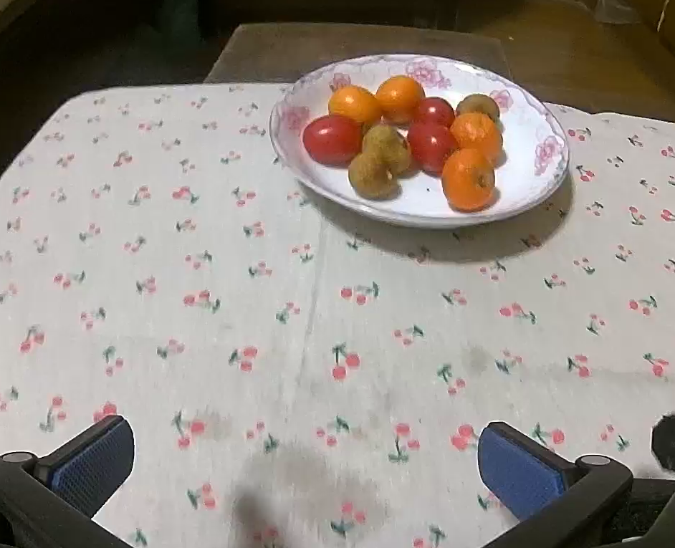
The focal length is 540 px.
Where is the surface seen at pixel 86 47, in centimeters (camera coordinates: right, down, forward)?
(-30.6, -28.5, 56.8)

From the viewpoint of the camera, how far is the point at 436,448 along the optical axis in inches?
8.55

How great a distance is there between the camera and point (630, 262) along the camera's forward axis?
28.8 cm

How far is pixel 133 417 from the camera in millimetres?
222

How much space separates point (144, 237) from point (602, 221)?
281mm

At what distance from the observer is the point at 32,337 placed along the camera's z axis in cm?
24.7

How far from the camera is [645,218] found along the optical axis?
12.32 inches

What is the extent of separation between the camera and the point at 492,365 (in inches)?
9.55

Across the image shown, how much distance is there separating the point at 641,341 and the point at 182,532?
0.799ft

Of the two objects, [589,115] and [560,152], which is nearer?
[560,152]

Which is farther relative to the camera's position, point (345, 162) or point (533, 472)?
point (345, 162)

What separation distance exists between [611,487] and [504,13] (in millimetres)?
1350

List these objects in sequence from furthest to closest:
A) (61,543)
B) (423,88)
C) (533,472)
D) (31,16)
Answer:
(31,16), (423,88), (533,472), (61,543)

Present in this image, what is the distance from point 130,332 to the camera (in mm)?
252

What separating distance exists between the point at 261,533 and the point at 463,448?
92 mm

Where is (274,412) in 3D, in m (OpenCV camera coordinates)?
(-0.027, 0.061, 0.228)

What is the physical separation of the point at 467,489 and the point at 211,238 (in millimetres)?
191

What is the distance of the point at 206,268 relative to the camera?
281 millimetres

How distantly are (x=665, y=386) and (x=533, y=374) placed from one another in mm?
76

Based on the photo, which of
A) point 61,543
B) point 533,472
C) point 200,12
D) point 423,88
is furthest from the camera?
point 200,12

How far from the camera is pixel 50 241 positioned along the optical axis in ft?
0.96

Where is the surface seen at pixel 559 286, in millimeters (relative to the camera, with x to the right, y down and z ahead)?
(122, 6, 277)

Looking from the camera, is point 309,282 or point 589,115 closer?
point 309,282
